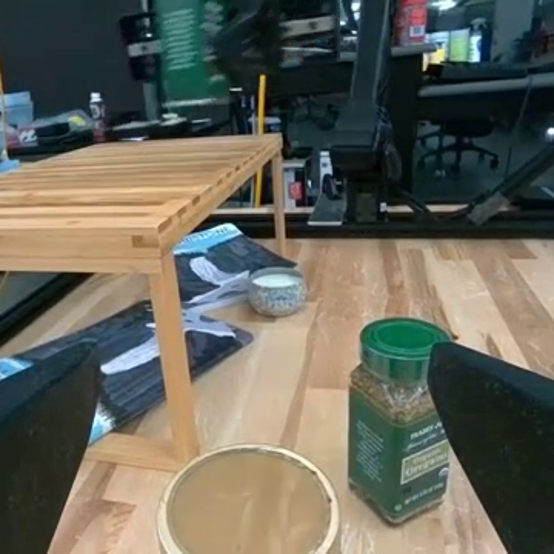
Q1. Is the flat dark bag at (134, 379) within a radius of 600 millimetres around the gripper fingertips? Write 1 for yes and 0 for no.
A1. 1

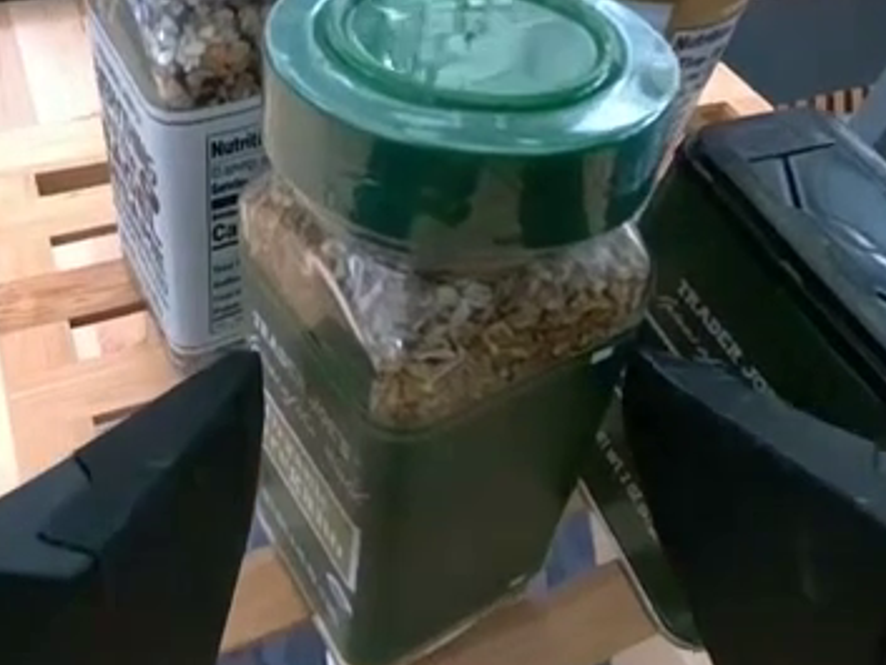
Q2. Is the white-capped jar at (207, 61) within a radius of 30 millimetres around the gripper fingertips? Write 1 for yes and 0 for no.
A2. 0

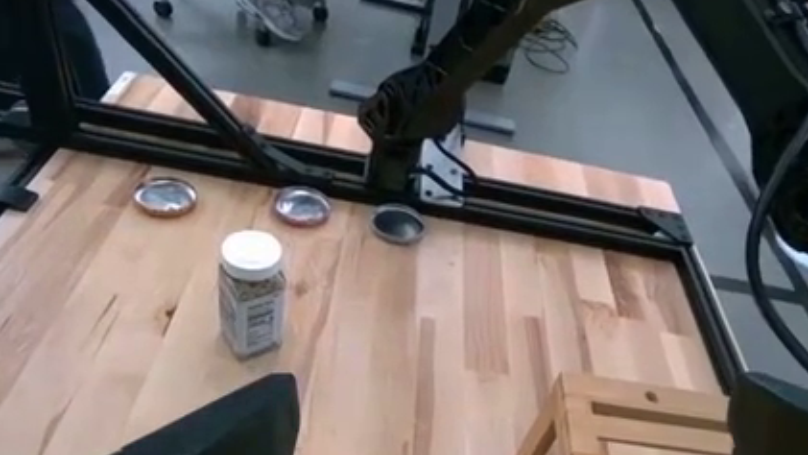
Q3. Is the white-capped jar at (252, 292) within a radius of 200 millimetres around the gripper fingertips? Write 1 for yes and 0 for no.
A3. 0

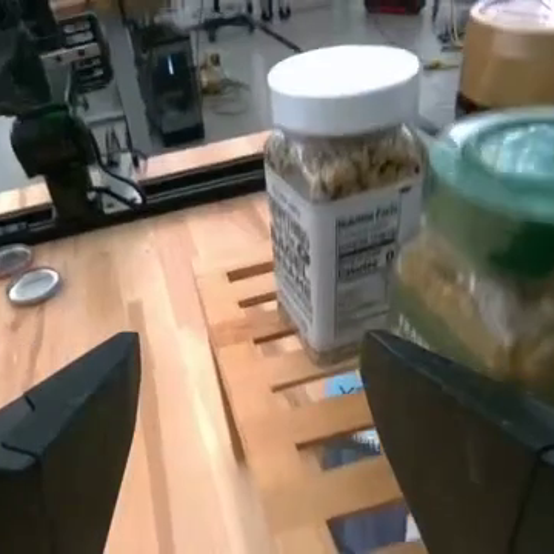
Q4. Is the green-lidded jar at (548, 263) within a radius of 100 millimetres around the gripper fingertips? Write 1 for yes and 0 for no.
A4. 1

